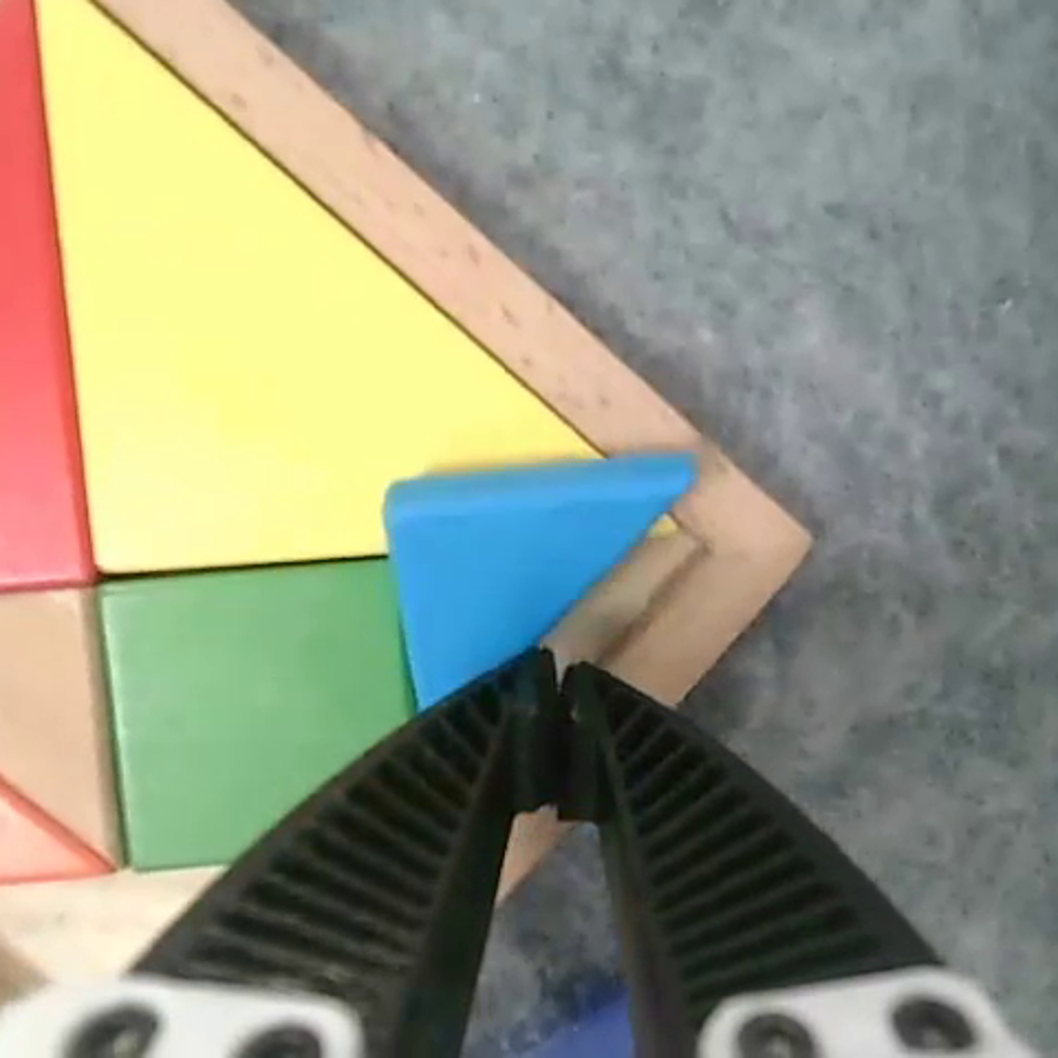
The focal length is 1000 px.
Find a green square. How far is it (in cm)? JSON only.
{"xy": [254, 677], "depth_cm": 12.1}
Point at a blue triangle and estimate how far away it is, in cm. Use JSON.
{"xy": [494, 549], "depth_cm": 11.2}
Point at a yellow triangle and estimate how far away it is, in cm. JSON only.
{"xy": [265, 375], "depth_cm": 11.8}
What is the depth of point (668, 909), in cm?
8.9
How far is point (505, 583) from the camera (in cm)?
11.3
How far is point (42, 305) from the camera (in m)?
0.116
